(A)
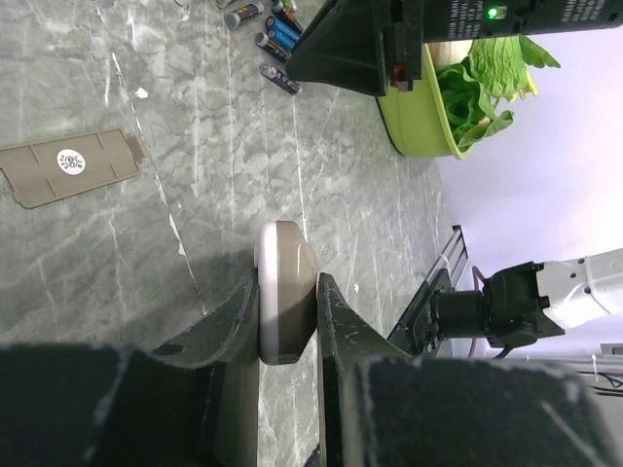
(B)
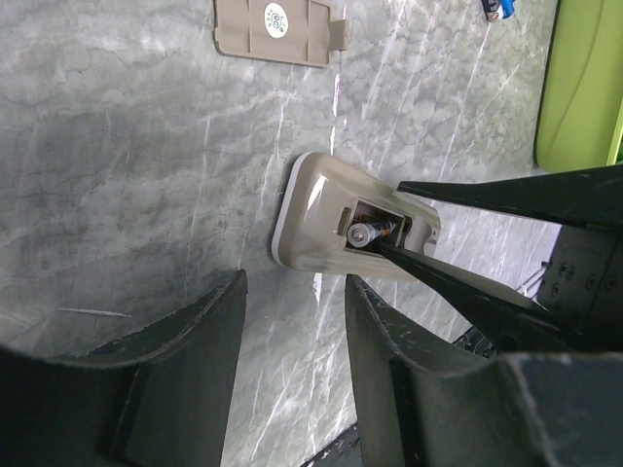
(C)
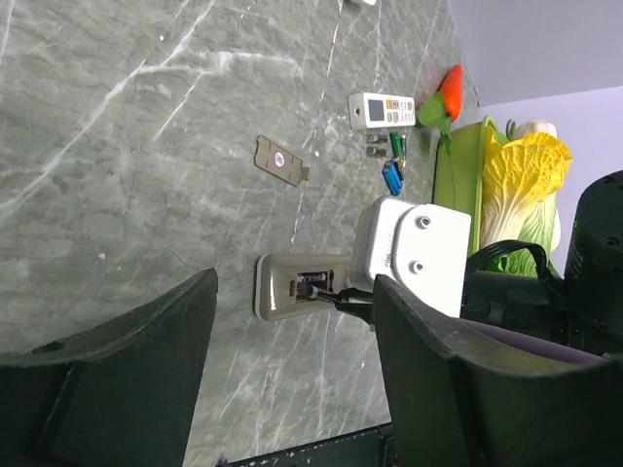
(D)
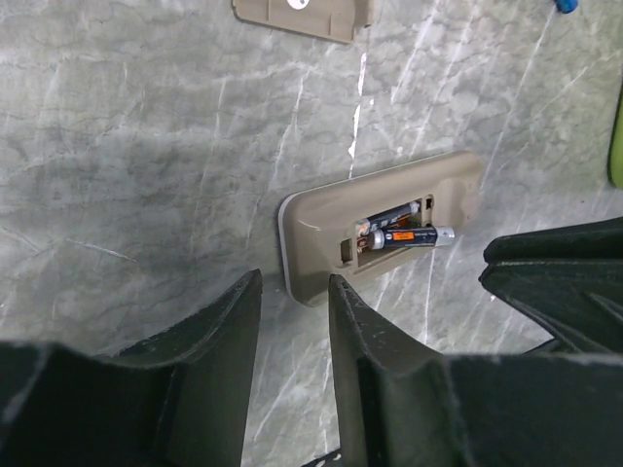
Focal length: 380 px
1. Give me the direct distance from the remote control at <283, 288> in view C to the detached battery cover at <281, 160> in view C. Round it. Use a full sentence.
The vector from the remote control at <283, 288> in view C to the detached battery cover at <281, 160> in view C has a length of 0.10 m.
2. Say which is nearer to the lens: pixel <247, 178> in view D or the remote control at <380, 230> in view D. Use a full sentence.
Of pixel <247, 178> in view D and the remote control at <380, 230> in view D, the camera is closer to pixel <247, 178> in view D.
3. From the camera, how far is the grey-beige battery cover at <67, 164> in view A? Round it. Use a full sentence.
In camera coordinates, the grey-beige battery cover at <67, 164> in view A has a depth of 0.16 m.
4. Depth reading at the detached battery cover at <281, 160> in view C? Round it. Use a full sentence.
In camera coordinates, the detached battery cover at <281, 160> in view C has a depth of 0.30 m.
